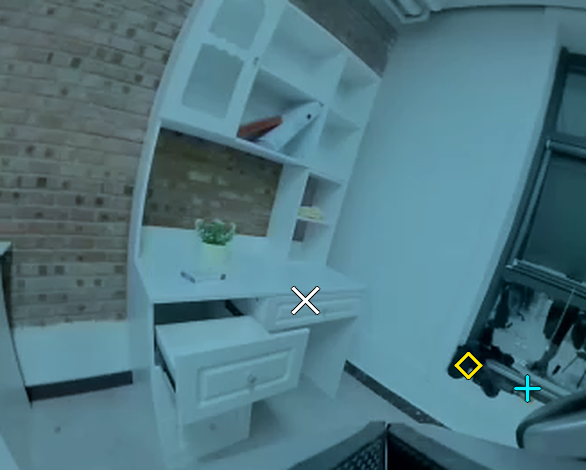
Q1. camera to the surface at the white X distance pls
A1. 112 centimetres

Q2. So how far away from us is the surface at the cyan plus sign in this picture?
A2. 91 centimetres

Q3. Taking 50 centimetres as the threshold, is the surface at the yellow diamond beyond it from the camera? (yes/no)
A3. yes

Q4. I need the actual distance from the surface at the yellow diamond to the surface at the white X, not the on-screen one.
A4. 99 centimetres

